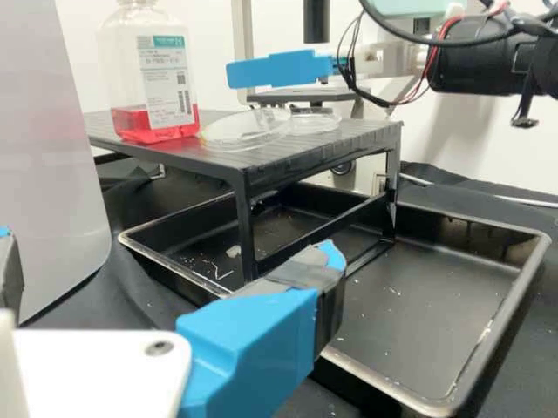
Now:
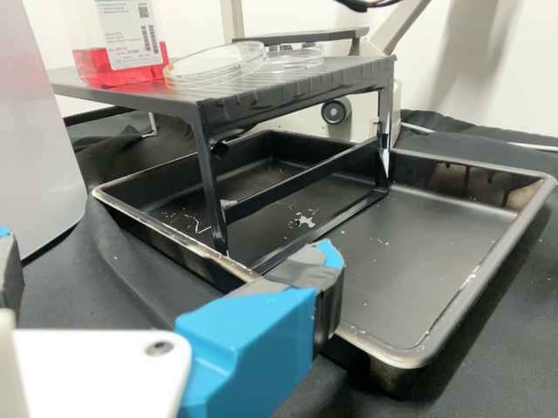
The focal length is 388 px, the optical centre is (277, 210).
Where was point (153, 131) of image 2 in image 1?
[161, 173]
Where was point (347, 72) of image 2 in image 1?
[363, 137]
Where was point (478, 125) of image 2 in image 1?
[471, 179]
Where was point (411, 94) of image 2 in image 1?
[408, 147]
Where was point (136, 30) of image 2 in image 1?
[174, 94]
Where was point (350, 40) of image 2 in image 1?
[353, 101]
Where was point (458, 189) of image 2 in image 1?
[460, 242]
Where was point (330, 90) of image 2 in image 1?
[349, 153]
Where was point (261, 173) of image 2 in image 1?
[272, 220]
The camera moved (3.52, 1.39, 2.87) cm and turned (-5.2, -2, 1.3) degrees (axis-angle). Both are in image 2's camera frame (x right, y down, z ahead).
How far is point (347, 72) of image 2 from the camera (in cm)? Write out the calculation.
In image 1: (363, 137)
Lens distortion: small
Without the rotation = (363, 137) rotated by (5.2, 2, -1.3) degrees = (377, 97)
Disparity in x = 377 - 347 = 30 px
Pixels from centre = 377 - 277 = 100 px
Depth = (focal length * move right - pixels from centre * move ahead) / disparity = (388 * 3.52 - 100 * 2.87) / 30 = (1365.76 - 287) / 30 = 1078.76 / 30 = 36.0 cm
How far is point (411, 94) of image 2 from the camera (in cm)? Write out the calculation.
In image 1: (408, 147)
Lens distortion: small
Without the rotation = (408, 147) rotated by (5.2, 2, -1.3) degrees = (424, 106)
Disparity in x = 424 - 411 = 13 px
Pixels from centre = 424 - 277 = 147 px
Depth = (focal length * move right - pixels from centre * move ahead) / disparity = (388 * 3.52 - 147 * 2.87) / 13 = (1365.76 - 421.89) / 13 = 943.87 / 13 = 72.6 cm
